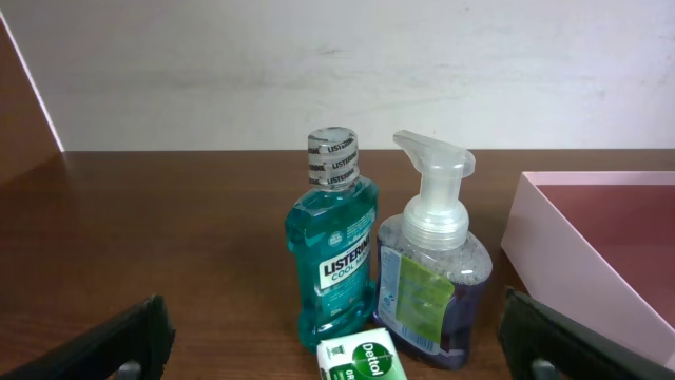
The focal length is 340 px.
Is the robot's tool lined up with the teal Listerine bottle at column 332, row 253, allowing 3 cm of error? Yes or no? no
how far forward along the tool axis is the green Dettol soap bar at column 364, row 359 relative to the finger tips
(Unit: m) 0.090 m
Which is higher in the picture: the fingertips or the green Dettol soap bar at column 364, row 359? the fingertips
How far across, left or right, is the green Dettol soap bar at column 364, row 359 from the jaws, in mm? right 19 mm
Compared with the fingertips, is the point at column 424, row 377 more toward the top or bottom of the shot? bottom
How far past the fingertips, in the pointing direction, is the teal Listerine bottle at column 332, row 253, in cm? 11.3 cm
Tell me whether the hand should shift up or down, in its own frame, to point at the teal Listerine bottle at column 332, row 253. down
